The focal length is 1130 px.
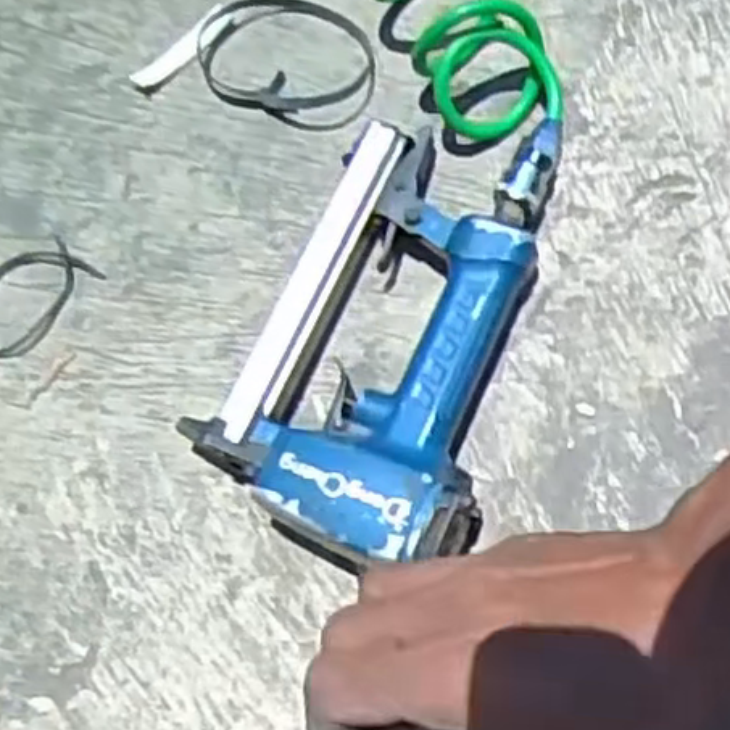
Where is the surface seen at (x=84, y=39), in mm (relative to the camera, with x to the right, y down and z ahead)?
(-152, -178, 625)

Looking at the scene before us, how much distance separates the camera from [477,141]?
0.565 m

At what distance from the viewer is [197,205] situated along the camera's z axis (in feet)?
1.941

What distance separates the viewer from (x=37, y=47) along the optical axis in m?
0.628

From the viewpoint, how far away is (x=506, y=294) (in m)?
0.518

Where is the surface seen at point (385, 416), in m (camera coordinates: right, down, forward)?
(0.010, 0.023, 0.513)

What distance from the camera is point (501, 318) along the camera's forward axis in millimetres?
519

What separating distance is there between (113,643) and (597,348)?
0.265 meters

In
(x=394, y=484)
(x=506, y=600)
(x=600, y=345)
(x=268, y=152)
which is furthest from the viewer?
(x=268, y=152)

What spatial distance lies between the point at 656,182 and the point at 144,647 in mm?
333

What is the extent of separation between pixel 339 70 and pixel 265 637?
29.1 centimetres

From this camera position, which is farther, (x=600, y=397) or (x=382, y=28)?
(x=382, y=28)

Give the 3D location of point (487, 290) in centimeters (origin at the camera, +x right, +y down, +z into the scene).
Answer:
(5.7, -3.4, 51.5)

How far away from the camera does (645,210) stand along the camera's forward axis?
0.552 meters

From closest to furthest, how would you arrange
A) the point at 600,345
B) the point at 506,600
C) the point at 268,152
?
the point at 506,600, the point at 600,345, the point at 268,152

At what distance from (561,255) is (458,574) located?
23.8cm

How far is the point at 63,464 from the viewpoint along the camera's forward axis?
564 mm

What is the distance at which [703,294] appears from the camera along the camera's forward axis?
53.6cm

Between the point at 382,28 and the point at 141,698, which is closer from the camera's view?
the point at 141,698

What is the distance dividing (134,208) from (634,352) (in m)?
0.268

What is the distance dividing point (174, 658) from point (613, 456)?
0.222 m

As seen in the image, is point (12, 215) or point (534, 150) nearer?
point (534, 150)

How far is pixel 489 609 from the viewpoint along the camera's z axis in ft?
1.116
